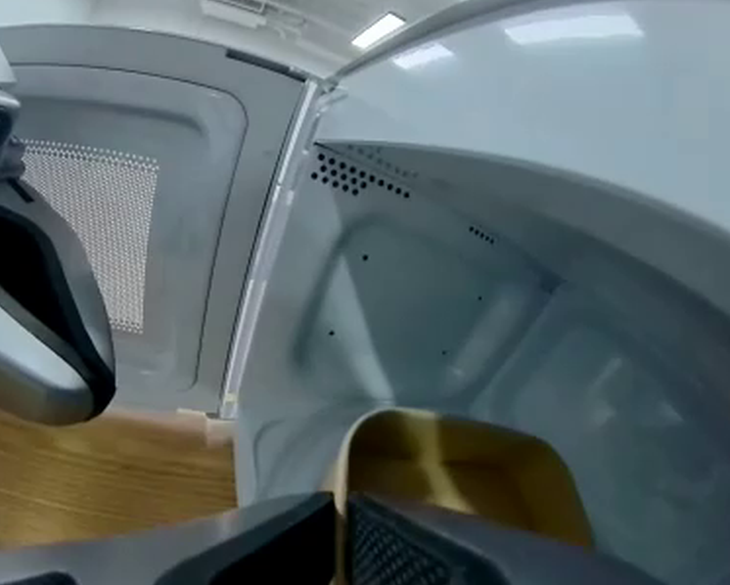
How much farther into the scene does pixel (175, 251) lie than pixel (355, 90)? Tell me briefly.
Depth-wise, pixel (175, 251) exceeds pixel (355, 90) by 4.2 centimeters.

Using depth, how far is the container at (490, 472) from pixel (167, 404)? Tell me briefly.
The distance separating the container at (490, 472) and pixel (167, 404) is roughly 23.4 centimeters.

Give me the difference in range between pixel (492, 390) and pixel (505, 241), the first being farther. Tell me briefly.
Relative to pixel (505, 241), pixel (492, 390) is further back by 8.8 centimeters.

